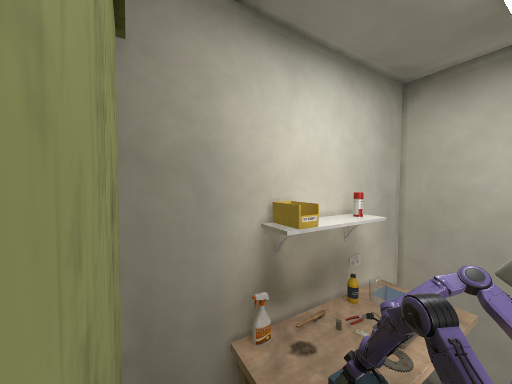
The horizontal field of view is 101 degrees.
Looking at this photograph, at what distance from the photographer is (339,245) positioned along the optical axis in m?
1.610

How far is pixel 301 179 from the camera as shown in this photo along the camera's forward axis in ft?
4.551

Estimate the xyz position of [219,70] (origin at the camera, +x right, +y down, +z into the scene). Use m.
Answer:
(-0.186, -0.619, 1.074)

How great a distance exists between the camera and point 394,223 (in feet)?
6.638

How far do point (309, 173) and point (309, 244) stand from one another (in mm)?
485

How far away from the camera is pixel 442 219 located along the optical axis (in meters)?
1.777

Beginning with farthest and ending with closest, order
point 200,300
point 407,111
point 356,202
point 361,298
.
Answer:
point 407,111 → point 361,298 → point 356,202 → point 200,300

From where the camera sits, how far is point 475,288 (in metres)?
0.790

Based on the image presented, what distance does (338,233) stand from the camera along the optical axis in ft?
5.247

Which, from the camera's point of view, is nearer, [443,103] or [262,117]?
[262,117]

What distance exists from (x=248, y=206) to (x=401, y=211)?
1.689 metres

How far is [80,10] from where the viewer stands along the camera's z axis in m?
0.180

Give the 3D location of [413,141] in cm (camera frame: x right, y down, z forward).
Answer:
(145.5, -46.7, 194.8)

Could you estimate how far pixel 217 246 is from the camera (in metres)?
1.099

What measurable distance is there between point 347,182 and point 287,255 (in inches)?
29.76

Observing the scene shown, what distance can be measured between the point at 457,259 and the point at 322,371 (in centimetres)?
153.2

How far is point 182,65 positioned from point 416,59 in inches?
68.82

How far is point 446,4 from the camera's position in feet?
3.684

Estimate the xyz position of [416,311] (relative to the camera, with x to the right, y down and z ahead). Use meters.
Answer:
(0.390, 0.291, 0.513)

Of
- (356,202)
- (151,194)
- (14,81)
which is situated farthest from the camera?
(356,202)

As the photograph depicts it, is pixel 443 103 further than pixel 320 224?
Yes

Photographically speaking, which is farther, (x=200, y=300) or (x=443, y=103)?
(x=443, y=103)

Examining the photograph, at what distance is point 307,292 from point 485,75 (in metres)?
2.045
